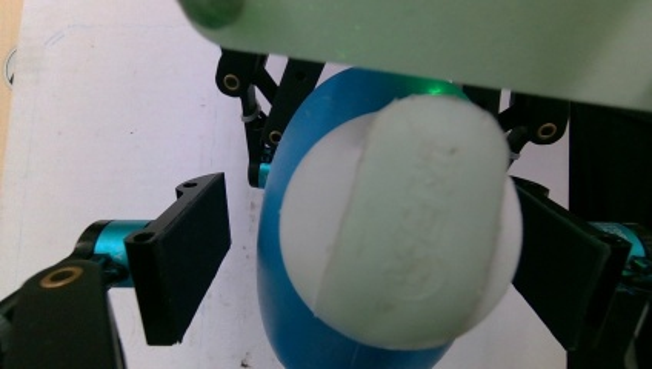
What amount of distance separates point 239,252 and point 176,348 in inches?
3.93

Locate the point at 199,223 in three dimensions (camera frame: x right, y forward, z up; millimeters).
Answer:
(-38, 99, -12)

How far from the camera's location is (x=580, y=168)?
0.359 meters

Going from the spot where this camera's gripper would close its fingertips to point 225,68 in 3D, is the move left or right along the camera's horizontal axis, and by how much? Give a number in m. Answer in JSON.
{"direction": "left", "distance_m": 0.035}

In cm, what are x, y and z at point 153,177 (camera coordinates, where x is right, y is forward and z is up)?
(-15.7, 30.1, 0.6)

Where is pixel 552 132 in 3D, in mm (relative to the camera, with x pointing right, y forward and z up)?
(60, 87, 14)

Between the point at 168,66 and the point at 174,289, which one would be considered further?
the point at 168,66

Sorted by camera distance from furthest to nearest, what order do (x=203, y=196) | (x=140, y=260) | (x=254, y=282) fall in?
(x=254, y=282), (x=203, y=196), (x=140, y=260)

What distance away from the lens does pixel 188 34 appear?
0.309m

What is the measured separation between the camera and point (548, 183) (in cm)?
27.1

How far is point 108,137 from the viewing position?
30.8 cm

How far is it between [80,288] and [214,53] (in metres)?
0.282

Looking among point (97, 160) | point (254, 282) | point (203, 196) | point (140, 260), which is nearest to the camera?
point (140, 260)

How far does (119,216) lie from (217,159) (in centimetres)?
10.5

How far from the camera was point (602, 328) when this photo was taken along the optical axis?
7.6 centimetres

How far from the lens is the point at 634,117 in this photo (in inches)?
14.21

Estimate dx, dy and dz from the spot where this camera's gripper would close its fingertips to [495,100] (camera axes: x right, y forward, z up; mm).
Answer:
(32, -33, 28)

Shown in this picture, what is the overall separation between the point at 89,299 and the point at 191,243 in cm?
3.1

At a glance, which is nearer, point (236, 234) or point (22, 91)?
point (236, 234)

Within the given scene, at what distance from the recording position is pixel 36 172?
0.312 metres

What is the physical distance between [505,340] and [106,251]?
11.42 inches

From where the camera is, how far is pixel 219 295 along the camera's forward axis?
0.943ft

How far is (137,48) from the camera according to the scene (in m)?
0.312

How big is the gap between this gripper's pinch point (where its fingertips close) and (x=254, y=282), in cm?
20.1

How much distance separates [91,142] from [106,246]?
283 mm

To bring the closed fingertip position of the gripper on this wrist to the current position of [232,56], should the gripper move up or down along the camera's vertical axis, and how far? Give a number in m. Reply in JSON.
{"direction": "up", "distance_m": 0.039}

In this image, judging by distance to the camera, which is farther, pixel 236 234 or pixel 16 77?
pixel 16 77
